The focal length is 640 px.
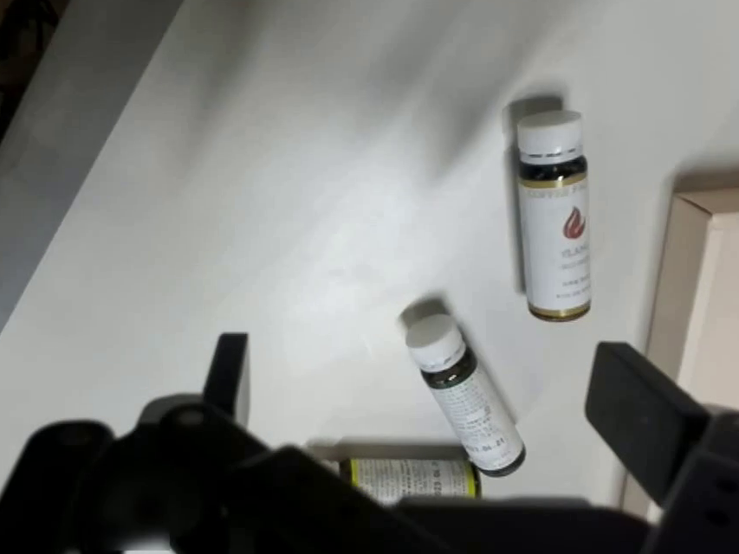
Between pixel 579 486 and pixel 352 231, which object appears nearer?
pixel 352 231

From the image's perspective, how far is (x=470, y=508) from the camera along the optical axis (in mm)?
98

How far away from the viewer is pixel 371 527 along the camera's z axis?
81 mm

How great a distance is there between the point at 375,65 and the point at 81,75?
0.347 feet

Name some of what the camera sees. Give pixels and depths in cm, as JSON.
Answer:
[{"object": "gold-banded bottle", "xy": [557, 241], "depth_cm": 24.6}, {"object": "yellow-banded bottle", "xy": [415, 478], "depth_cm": 29.0}, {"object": "plain white-labelled bottle", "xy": [477, 411], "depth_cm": 27.3}]

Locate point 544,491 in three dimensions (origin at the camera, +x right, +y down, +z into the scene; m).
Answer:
(0.087, 0.108, 0.328)

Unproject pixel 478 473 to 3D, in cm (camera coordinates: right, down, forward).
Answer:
(5.0, 9.1, 29.9)

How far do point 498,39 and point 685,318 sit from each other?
137 mm

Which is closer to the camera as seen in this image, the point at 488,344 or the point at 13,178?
the point at 13,178

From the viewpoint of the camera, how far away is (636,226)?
27.2cm

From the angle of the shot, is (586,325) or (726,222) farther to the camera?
(586,325)

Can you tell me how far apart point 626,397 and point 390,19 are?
0.150 metres

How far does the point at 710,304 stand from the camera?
29.0cm

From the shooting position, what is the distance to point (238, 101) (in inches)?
9.11

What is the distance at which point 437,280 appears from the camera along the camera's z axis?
27.2 centimetres

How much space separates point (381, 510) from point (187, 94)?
186 mm

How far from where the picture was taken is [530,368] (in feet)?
0.971

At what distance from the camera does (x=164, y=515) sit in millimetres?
112
